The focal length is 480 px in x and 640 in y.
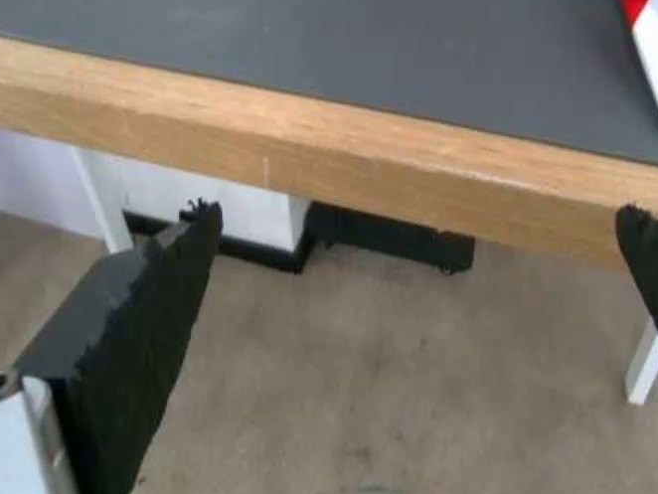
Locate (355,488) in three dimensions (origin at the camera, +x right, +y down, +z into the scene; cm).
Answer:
(5.4, 35.3, 95.9)

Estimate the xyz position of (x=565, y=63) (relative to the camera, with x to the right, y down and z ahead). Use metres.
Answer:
(0.118, -0.069, 0.229)

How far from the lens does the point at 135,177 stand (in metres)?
1.342

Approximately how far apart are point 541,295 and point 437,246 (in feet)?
0.921

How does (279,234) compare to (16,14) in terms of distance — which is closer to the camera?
(16,14)

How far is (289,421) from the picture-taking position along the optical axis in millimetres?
1051

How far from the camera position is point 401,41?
0.837ft

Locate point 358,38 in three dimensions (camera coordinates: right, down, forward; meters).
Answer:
(0.016, -0.084, 0.261)

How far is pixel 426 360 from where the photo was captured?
3.667 feet

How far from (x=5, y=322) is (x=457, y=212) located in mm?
1356

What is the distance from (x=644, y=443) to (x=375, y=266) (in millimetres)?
685

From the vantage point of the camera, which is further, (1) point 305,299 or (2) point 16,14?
(1) point 305,299

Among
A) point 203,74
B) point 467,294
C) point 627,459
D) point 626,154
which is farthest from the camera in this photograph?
point 467,294

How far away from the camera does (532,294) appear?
120.2 centimetres

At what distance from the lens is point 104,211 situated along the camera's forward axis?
51.83 inches

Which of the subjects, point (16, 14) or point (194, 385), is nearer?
point (16, 14)

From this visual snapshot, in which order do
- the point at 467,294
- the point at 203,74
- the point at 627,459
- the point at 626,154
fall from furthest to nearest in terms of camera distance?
the point at 467,294 → the point at 627,459 → the point at 203,74 → the point at 626,154

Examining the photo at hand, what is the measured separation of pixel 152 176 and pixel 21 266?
390 mm

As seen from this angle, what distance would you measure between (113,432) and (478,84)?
19.1 cm

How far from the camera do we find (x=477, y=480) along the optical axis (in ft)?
3.109

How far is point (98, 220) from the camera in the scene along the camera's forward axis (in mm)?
1345

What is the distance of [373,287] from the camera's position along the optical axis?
125.1cm
